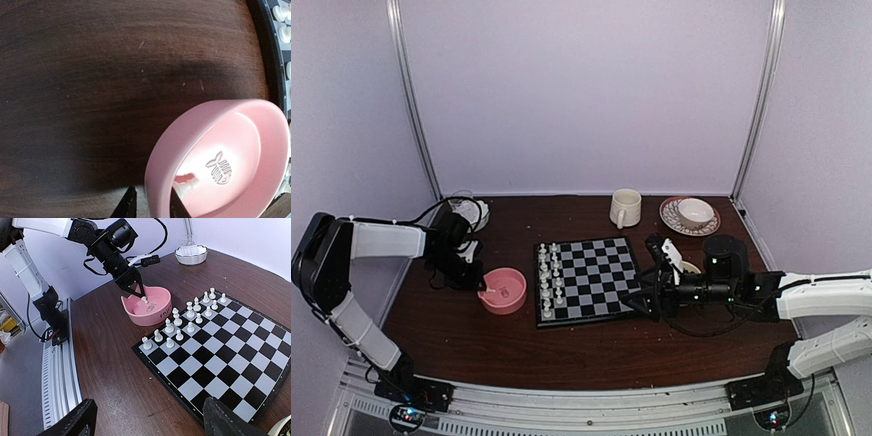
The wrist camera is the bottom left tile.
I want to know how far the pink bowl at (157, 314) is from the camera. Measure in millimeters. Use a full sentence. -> In this image, the depth of the pink bowl at (157, 314) is roughly 378mm.
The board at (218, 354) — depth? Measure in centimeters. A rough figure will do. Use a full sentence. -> The camera is separated from the board at (218, 354) by 27cm.
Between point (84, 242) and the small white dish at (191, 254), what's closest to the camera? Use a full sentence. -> Weighing point (84, 242) against the small white dish at (191, 254) for camera distance, the nearer is point (84, 242).
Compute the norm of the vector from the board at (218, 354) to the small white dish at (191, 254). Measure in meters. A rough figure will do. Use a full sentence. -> The straight-line distance between the board at (218, 354) and the small white dish at (191, 254) is 0.47m.
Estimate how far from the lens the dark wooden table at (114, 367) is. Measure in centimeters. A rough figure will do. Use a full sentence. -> Along the camera's viewing axis, the dark wooden table at (114, 367) is 33cm out.
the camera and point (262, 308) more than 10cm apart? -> Yep.
